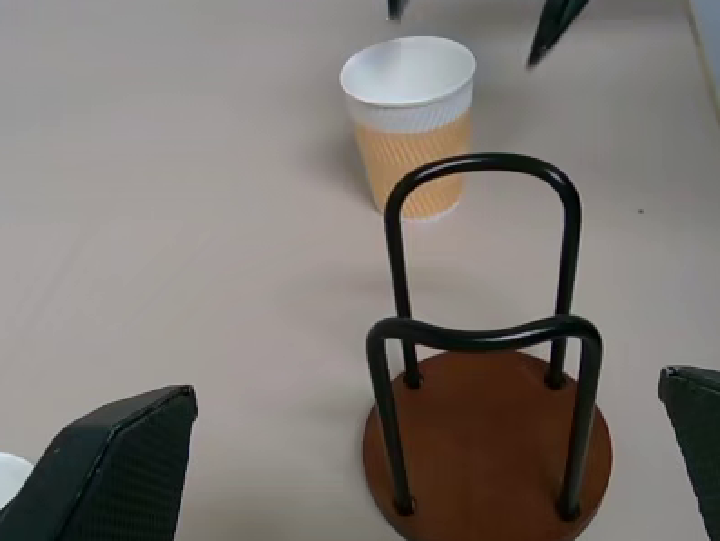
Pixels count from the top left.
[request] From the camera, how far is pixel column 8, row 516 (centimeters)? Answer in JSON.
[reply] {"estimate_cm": 6.4}
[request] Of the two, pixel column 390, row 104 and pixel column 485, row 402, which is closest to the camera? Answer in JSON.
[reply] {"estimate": "pixel column 485, row 402"}
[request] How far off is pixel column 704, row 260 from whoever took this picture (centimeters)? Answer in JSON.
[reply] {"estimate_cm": 34.7}
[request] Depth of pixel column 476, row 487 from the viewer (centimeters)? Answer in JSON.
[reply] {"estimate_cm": 26.2}
